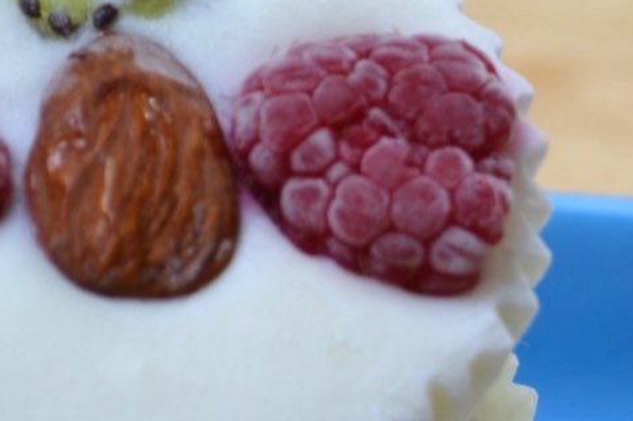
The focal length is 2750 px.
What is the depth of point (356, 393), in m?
0.174
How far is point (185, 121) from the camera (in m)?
0.181
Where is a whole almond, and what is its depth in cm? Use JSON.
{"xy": [132, 175], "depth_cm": 17.8}
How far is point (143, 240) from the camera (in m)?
0.177
